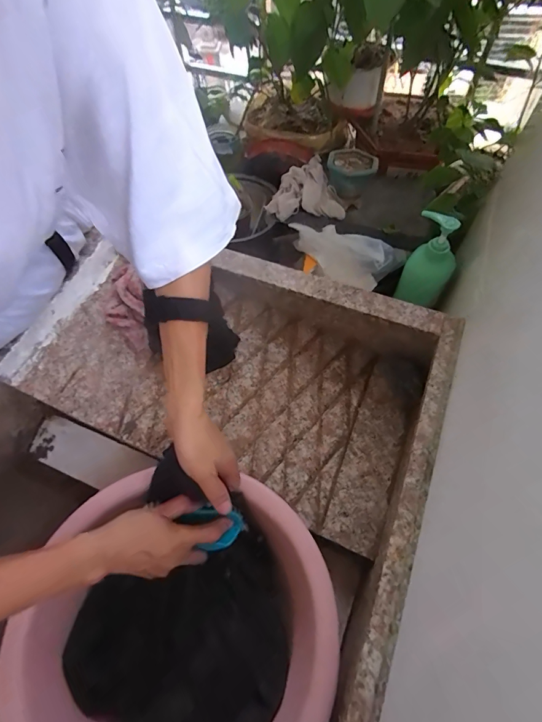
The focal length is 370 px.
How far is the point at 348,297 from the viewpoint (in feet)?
1.701

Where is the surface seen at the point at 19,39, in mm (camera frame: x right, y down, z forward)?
(-125, -160, 186)

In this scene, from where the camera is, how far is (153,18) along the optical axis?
24.2 centimetres

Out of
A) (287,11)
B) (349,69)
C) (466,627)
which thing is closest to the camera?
(466,627)

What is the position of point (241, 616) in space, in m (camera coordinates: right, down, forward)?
(-0.035, 0.311, 0.452)

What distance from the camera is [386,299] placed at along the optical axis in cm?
51.2

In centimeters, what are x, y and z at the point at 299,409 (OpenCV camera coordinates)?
(4.2, 7.1, 54.8)

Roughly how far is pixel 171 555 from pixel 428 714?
35.4 cm

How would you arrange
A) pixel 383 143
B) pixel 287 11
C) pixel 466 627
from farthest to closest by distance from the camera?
1. pixel 383 143
2. pixel 287 11
3. pixel 466 627

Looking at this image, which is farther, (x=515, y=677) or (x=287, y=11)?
(x=287, y=11)

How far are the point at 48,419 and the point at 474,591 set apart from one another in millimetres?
662

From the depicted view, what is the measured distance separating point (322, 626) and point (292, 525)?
0.348 ft

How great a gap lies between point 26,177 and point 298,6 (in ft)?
2.053

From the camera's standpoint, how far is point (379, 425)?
0.552 m

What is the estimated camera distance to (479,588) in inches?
17.69

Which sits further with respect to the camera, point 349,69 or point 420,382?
point 349,69

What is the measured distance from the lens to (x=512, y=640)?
1.385 ft

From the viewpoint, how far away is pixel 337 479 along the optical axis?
511 mm

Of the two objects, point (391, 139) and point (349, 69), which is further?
point (391, 139)

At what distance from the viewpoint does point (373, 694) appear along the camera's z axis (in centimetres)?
31.3

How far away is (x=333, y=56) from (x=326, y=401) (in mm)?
659

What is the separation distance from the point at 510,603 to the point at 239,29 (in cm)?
98.5

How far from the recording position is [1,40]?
0.589 ft
